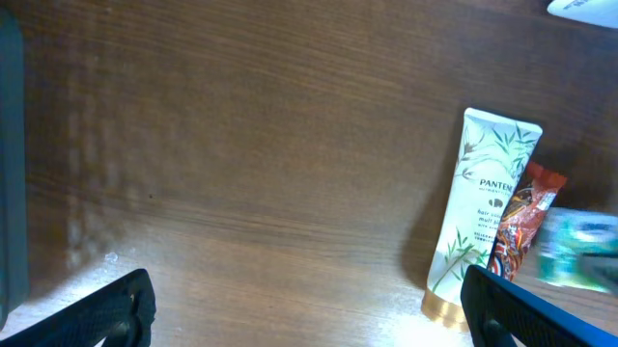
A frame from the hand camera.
jaw tip to the green packet distance:
13.1 in.
estimated depth of the tube at column 498, row 139:
11.7 in.
gripper lateral delta to the tube at column 498, row 139:
Right by 7.1 in.
